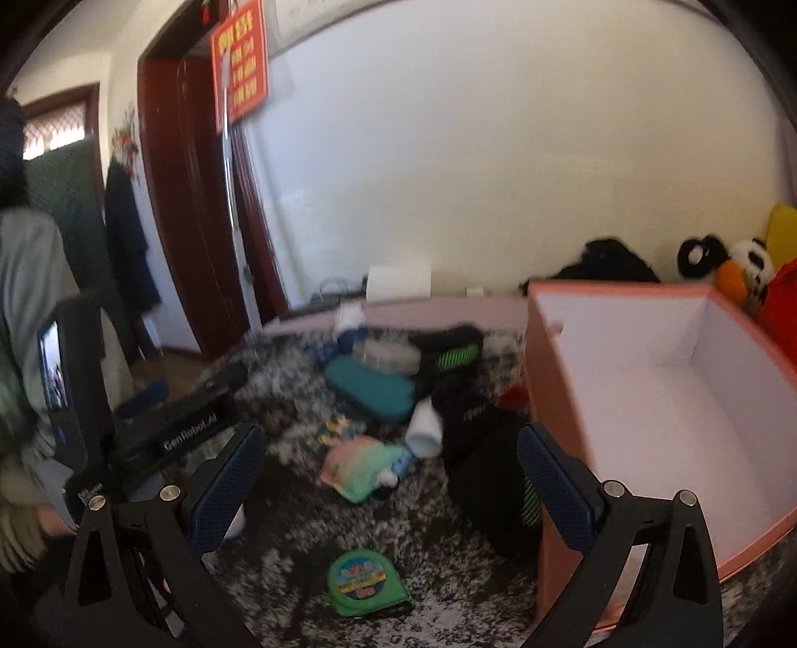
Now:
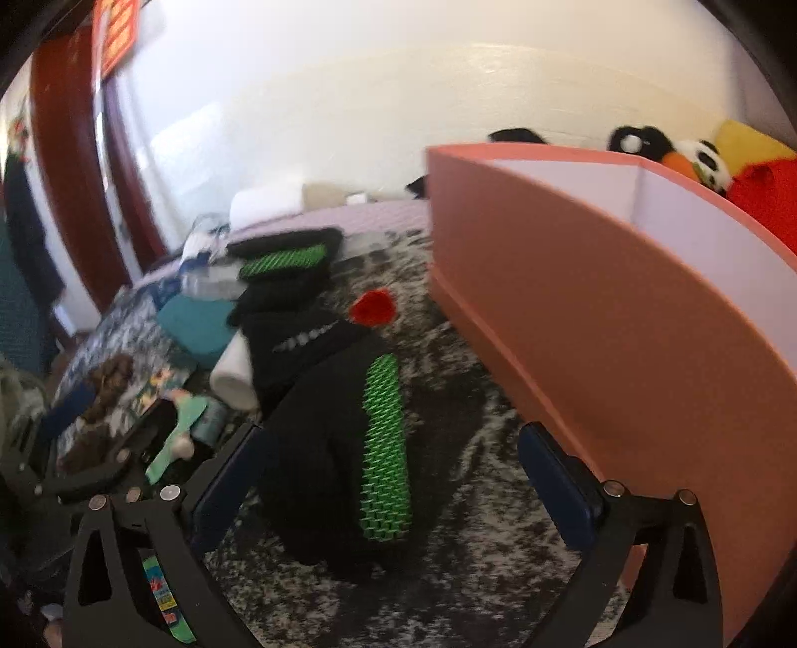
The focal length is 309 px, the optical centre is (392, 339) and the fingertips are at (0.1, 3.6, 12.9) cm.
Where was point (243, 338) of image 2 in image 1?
[433, 409]
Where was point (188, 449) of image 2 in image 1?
[394, 481]
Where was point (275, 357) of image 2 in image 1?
[458, 426]
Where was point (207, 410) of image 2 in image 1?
[402, 456]
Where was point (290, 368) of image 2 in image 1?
[468, 436]
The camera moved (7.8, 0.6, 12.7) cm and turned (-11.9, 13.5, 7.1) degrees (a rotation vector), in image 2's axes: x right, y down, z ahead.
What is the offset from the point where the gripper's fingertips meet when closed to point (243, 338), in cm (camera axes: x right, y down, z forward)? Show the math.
Same point in image 1: (433, 409)
Lens distortion: too large to triangulate
Depth ≈ 20.2 cm
Right of the camera ≈ -10.6 cm
Down from the camera ≈ -0.1 cm
Offset = (right, down, depth) - fingertips = (-10.6, -0.1, 20.2) - (0.1, 3.6, 12.9) = (-10.7, -3.7, 7.3) cm
Between the fingers? no
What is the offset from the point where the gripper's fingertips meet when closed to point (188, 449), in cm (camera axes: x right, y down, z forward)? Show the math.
Same point in image 1: (394, 481)
Lens distortion: too large to triangulate
Depth ≈ 15.7 cm
Right of the camera ≈ -13.1 cm
Down from the camera ≈ 7.1 cm
Offset = (right, down, depth) - fingertips = (-13.1, 7.1, 15.7) - (0.1, 3.6, 12.9) = (-13.2, 3.5, 2.8) cm
Between the fingers? no
